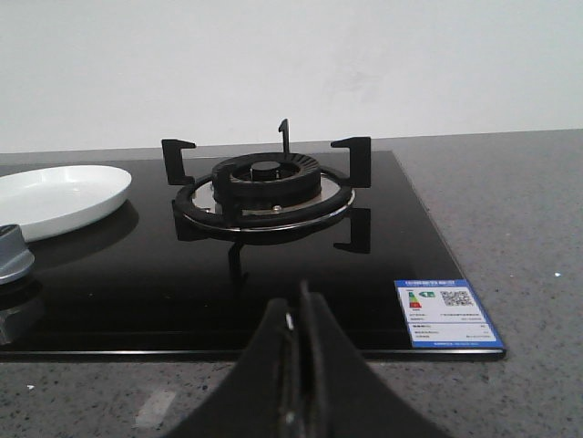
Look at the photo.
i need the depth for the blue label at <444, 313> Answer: 10.0 in
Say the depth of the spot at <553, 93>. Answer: 25.3 in
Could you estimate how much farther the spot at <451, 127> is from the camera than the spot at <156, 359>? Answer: 17.3 in
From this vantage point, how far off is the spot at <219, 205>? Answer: 16.4 in
